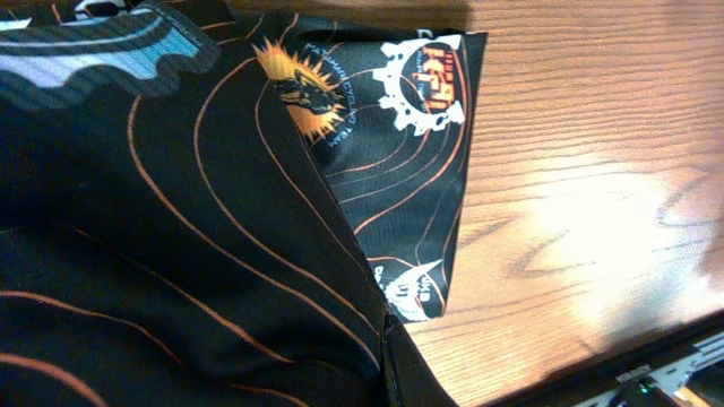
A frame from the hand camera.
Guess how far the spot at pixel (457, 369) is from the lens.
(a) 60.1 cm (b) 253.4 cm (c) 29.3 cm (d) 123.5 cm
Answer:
(c)
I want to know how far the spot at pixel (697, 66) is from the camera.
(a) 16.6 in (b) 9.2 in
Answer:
(b)
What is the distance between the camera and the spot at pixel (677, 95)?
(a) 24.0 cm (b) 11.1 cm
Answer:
(a)
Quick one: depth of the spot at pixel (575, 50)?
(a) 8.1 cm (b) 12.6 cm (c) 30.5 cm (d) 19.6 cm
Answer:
(d)
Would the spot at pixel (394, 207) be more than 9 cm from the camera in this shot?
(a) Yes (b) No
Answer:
(a)
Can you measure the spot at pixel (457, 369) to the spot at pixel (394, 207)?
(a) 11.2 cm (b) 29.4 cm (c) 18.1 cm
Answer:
(c)
